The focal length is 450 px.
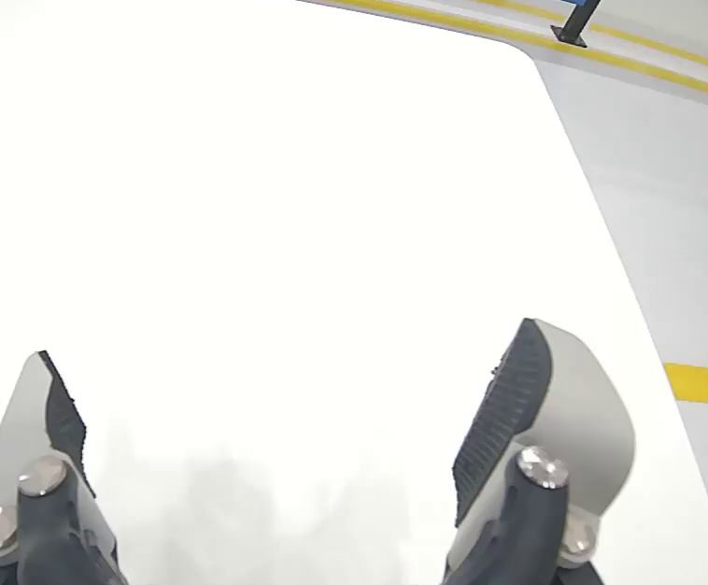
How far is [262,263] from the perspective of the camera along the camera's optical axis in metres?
0.242

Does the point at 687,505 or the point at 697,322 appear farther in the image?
the point at 697,322

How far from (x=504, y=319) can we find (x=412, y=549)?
13.1 centimetres

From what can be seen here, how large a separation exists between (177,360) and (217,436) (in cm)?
4.1

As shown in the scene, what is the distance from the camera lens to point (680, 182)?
185.2 cm

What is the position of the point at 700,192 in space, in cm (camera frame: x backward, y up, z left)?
(-185.4, 38.0, -133.6)

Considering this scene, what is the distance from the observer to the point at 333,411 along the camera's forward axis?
0.671 feet

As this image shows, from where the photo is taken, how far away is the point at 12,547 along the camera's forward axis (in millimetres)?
67

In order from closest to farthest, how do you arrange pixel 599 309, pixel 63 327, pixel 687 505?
pixel 63 327, pixel 687 505, pixel 599 309

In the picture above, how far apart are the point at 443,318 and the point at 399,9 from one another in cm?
189.7

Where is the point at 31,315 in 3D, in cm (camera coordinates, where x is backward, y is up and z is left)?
(-19.5, -1.2, 15.2)

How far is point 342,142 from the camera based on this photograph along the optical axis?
317 mm

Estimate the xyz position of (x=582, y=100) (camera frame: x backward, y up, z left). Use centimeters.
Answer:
(-200.6, 80.5, -96.1)

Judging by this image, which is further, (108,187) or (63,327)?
(108,187)

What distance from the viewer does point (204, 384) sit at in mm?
197

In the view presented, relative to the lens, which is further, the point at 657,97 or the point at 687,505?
the point at 657,97

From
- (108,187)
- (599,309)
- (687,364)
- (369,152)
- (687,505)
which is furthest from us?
(687,364)

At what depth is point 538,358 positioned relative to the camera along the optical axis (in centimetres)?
9.4

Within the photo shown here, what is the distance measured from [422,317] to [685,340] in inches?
59.27

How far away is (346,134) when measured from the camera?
323 mm

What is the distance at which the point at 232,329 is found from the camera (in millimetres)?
215

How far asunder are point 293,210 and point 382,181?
0.221 ft

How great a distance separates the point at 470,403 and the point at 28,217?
0.249 meters
